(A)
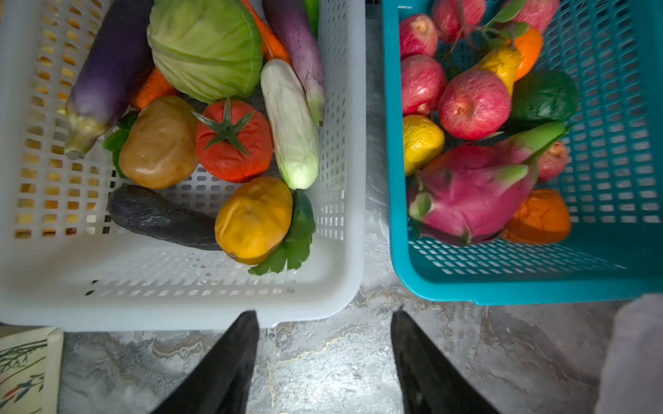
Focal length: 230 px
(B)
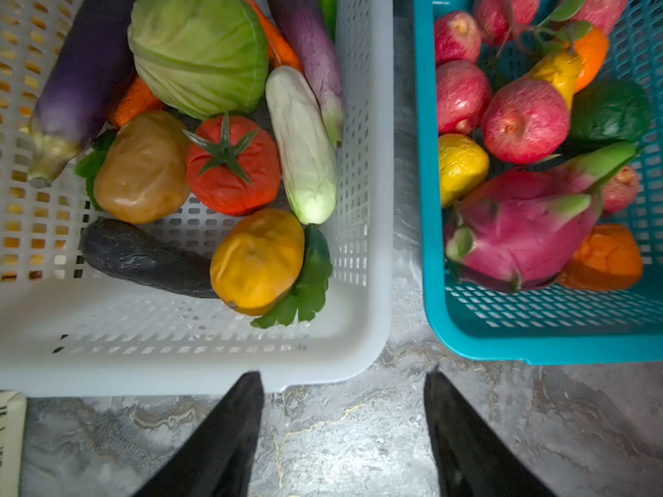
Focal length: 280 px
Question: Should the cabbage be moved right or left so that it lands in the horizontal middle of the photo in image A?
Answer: right

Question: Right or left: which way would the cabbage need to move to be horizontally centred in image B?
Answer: right

